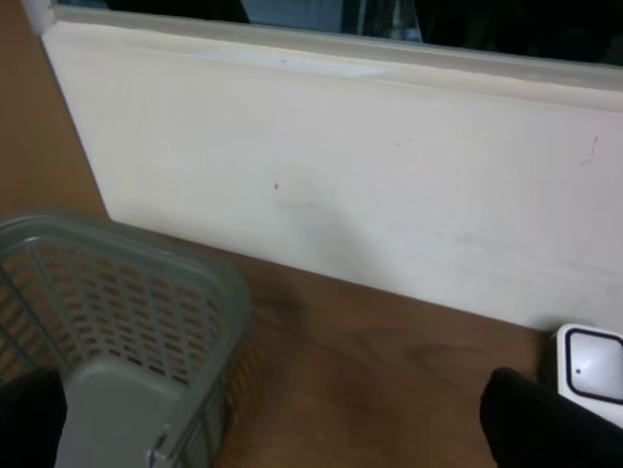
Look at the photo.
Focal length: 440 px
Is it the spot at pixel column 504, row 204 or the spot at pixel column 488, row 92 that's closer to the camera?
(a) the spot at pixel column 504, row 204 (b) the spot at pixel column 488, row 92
b
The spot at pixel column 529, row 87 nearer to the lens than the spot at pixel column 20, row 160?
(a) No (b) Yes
b
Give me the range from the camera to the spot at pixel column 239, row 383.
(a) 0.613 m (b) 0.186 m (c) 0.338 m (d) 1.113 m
a
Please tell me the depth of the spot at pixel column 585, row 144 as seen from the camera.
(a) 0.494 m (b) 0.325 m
a
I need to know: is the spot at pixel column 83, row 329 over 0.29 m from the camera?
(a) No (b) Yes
b
